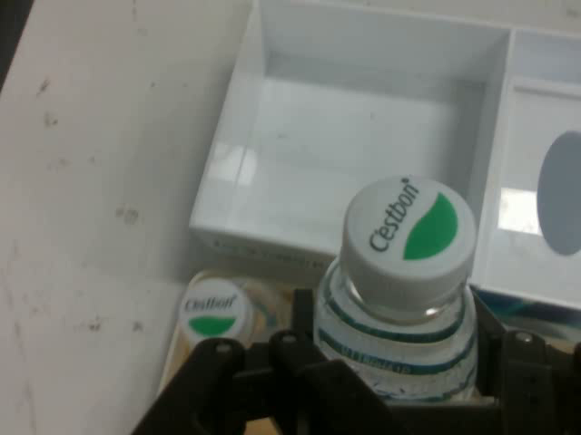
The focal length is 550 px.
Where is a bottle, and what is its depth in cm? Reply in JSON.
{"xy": [396, 313], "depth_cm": 13.7}
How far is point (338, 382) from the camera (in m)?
0.106
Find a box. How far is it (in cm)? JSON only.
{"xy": [348, 97], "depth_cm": 47.8}
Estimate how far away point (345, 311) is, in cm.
14.6
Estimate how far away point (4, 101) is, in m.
0.513
